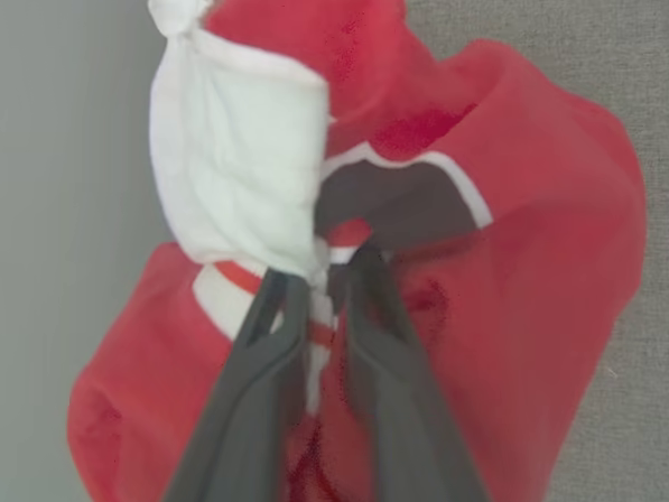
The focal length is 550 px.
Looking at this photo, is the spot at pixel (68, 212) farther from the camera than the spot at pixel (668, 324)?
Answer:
yes
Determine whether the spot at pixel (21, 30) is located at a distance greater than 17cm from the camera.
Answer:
yes
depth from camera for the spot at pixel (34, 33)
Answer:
about 38.9cm
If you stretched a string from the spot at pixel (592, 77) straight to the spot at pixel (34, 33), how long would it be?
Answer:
about 37.5cm
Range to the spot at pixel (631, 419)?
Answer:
about 23.0cm
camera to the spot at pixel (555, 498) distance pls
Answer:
about 24.0cm
